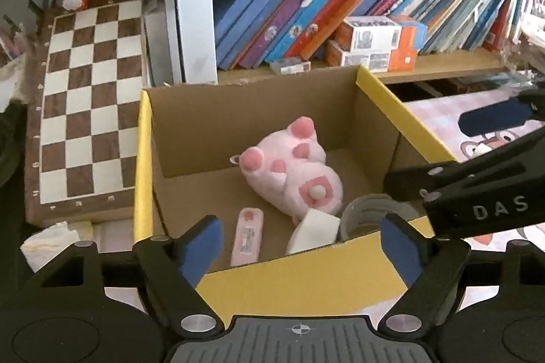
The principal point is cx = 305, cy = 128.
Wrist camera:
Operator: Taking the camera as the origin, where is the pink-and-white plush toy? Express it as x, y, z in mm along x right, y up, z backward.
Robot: (-14, -31, -324)
